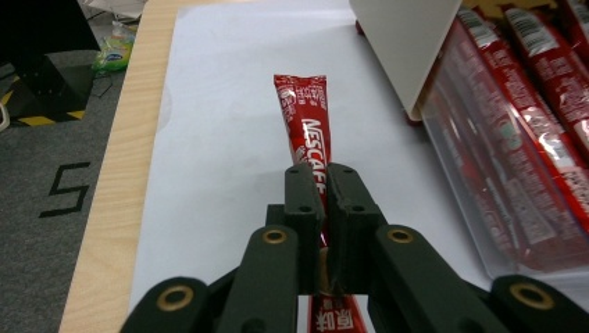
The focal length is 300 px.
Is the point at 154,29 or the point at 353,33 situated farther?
the point at 154,29

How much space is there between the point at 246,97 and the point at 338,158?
0.088 metres

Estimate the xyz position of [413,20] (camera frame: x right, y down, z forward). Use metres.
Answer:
(0.069, -0.085, 0.173)

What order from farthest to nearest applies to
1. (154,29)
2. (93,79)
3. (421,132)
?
(93,79) → (154,29) → (421,132)

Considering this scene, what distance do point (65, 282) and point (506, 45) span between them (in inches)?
38.40

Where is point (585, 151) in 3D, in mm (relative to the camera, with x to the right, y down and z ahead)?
(129, -7, 133)

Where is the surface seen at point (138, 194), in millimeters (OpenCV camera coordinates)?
(-103, 19, 198)

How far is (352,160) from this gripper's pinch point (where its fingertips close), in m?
0.086

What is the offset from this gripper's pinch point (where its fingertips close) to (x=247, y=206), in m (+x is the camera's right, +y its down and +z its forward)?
(-0.036, 0.015, 0.060)

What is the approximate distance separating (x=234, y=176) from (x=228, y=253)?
0.049 m

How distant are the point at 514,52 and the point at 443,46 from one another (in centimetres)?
4.8

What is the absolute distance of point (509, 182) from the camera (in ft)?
0.415

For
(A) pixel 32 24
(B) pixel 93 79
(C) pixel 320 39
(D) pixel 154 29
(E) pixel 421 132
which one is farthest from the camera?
(B) pixel 93 79

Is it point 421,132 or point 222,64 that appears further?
point 222,64

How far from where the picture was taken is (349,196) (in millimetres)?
85

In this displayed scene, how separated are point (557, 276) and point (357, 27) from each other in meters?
0.247

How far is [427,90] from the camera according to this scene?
0.577ft

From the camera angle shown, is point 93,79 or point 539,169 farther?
point 93,79

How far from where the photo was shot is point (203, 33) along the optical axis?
285 millimetres

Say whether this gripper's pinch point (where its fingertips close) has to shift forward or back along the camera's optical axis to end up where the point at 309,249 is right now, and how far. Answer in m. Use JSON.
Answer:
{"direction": "back", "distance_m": 0.035}

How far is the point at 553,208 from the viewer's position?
0.357 feet

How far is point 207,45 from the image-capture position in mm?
273

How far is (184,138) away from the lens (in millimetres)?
206

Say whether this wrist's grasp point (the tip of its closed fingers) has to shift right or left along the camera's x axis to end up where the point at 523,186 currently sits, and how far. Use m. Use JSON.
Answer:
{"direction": "right", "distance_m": 0.082}

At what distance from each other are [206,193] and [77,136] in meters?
1.127

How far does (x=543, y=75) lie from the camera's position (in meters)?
0.152

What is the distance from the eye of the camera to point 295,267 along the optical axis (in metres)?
0.061
